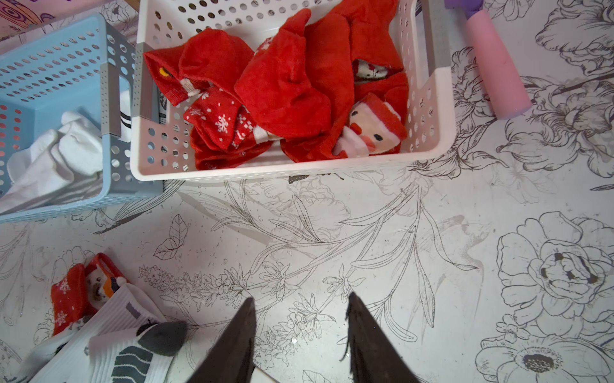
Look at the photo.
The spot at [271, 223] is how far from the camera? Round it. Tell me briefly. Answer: Depth: 27 centimeters.
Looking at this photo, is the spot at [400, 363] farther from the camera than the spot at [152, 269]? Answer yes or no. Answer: No
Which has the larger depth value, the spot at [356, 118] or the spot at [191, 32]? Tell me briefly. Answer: The spot at [191, 32] is the more distant one.
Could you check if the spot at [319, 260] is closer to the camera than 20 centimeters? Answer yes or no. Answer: No
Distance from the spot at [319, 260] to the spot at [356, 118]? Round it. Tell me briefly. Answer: 15 centimeters or so.
